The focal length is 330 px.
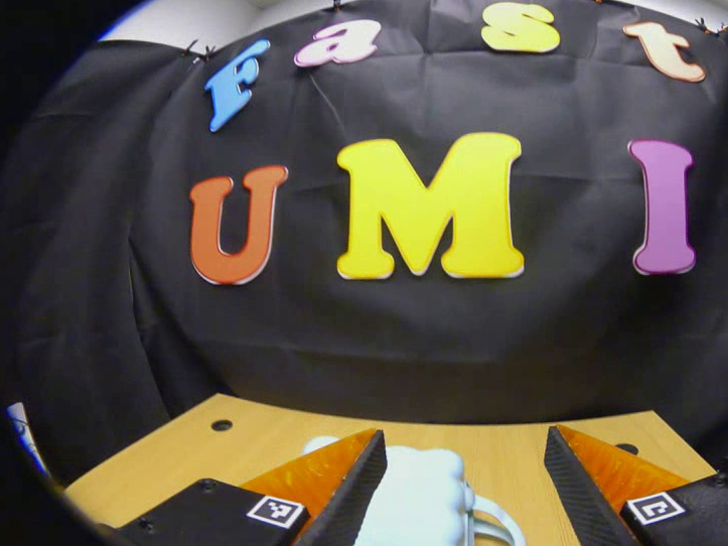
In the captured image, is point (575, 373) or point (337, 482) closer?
point (337, 482)

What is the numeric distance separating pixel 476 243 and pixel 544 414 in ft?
1.348

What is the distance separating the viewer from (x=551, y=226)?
1.561ft

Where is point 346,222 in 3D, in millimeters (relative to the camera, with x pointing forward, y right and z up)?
(586, -35, 105)

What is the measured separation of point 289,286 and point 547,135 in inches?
23.26

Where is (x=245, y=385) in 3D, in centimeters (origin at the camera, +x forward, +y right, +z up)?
(69.4, -30.6, -28.6)

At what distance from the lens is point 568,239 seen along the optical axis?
0.465 meters

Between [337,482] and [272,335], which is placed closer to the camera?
[337,482]

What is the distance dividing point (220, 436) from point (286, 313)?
1.082 feet

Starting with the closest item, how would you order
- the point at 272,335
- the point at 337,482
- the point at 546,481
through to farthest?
the point at 337,482 < the point at 546,481 < the point at 272,335

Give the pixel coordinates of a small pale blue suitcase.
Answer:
(412, 533)

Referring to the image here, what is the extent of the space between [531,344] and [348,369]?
1.150ft

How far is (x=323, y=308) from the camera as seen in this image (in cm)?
60.3

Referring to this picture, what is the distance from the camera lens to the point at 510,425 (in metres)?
0.527

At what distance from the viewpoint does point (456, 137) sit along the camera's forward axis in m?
0.528

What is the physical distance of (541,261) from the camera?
1.583 ft

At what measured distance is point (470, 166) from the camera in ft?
1.684

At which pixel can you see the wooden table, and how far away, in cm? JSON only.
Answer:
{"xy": [525, 453], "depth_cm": 43.1}

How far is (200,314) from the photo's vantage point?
0.711m
